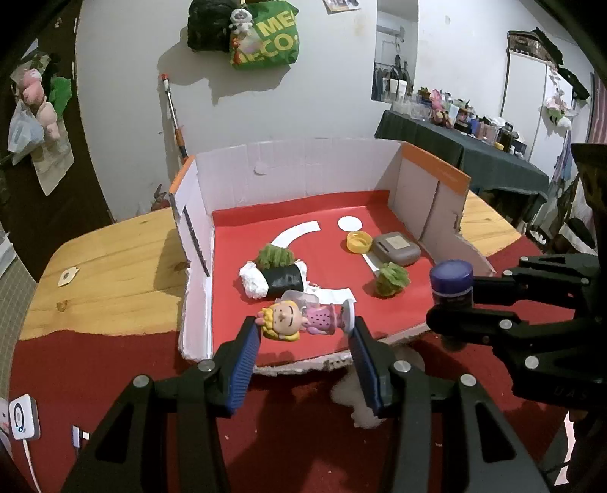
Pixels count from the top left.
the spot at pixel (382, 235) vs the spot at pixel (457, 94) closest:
The spot at pixel (382, 235).
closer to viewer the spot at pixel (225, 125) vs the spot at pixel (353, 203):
The spot at pixel (353, 203).
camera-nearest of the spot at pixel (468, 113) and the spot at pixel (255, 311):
The spot at pixel (255, 311).
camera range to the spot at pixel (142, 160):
104.2 cm.
